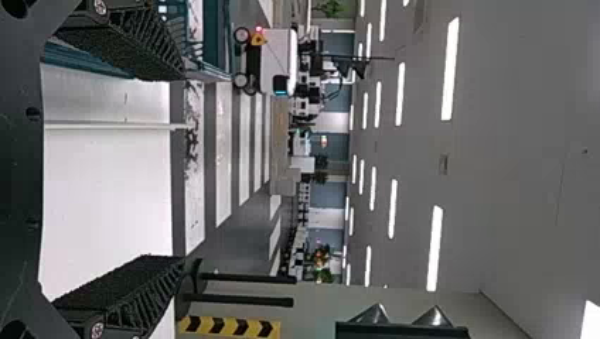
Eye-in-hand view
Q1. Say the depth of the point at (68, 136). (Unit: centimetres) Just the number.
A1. 35.3

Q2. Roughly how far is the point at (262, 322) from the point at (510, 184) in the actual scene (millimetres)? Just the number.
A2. 2373

